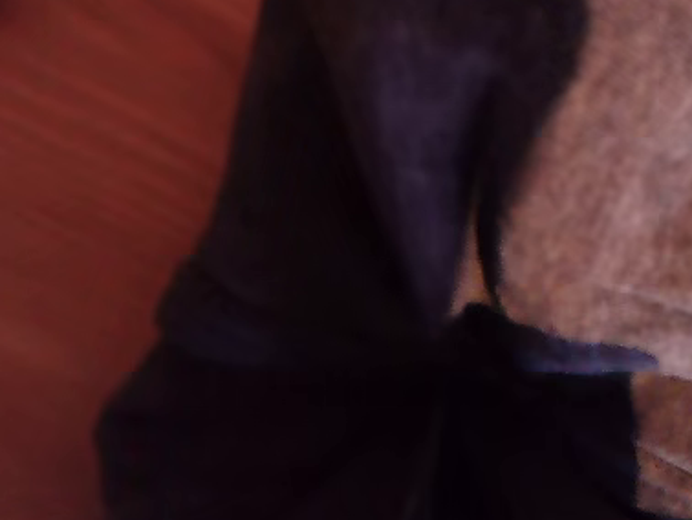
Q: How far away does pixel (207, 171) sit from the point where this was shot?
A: 12.9 centimetres
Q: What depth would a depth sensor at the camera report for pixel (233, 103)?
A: 12.8 centimetres
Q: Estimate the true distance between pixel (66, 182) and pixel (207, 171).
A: 2.0 centimetres
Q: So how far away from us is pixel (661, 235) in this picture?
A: 12.7 centimetres
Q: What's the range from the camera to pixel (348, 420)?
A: 11.9 centimetres
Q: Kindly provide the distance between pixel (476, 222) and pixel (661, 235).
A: 3.1 centimetres
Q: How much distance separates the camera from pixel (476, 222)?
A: 11.9 centimetres
